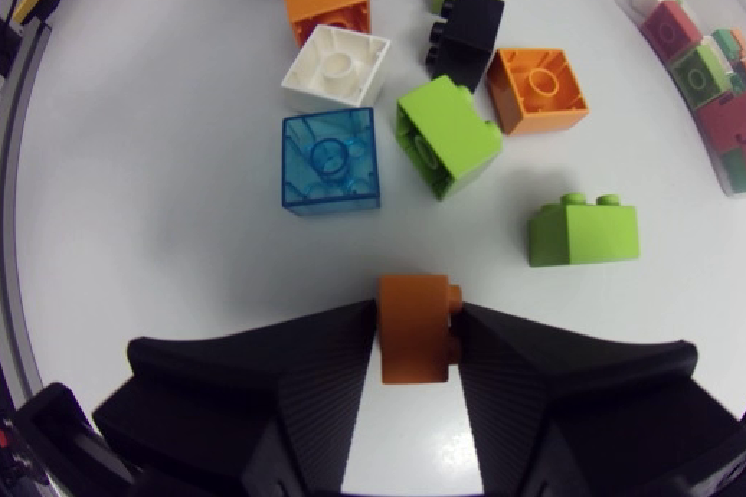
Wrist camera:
Prompt: Tell me how wide the orange brick is.
Response: Looks like 0.8 inches.

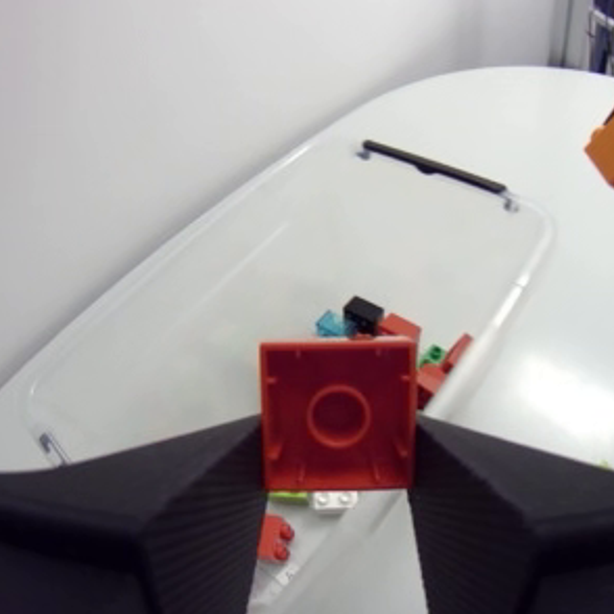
Prompt: Tell me how wide the red brick is.
Response: Looks like 1.2 inches.

